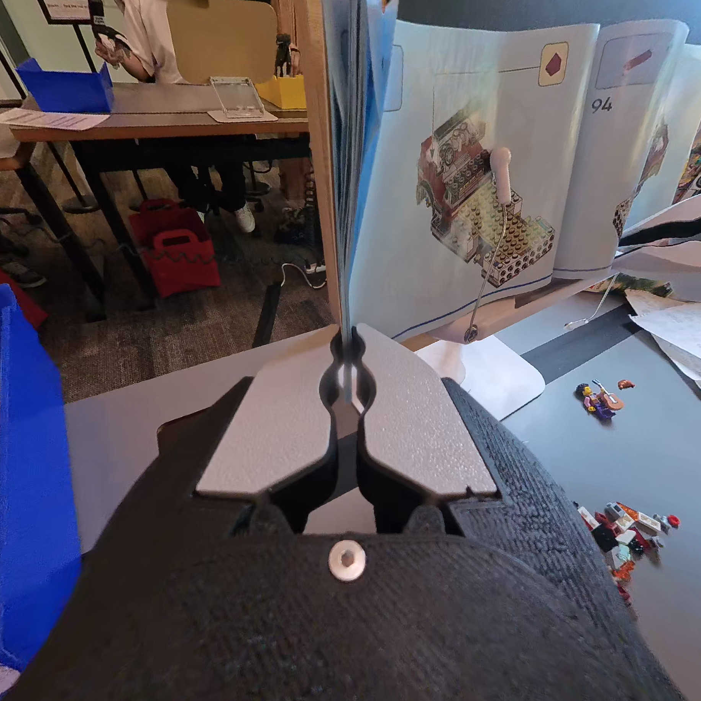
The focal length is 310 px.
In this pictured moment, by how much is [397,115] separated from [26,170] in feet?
5.59

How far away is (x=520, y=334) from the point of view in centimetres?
43.4

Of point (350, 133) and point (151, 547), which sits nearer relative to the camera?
point (151, 547)

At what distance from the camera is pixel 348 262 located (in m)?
0.11

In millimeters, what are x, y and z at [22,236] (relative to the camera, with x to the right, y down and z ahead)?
(-1948, -675, 1829)

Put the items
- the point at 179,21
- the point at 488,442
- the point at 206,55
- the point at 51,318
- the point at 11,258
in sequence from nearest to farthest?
the point at 488,442, the point at 179,21, the point at 206,55, the point at 51,318, the point at 11,258

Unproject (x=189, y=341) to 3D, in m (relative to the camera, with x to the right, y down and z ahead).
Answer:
(-0.708, -0.039, 1.363)

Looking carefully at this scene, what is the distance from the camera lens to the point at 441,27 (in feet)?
0.38

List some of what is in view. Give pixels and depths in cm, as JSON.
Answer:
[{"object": "open brick-building instruction booklet", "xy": [479, 180], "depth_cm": 15.2}, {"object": "grey table", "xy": [671, 472], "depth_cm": 30.7}, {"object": "minifigure", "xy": [598, 397], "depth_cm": 35.1}, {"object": "blue bin", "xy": [28, 459], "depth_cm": 19.5}]

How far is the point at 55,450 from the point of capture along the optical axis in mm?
242

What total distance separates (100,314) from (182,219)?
2.089 ft

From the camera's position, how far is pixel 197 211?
1779 mm

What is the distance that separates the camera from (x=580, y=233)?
20.1 cm

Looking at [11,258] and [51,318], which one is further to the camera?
[11,258]

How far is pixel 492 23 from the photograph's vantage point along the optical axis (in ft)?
0.42

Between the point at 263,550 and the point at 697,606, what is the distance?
0.37m

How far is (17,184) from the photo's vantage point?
2288mm

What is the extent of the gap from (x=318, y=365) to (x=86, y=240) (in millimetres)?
2431
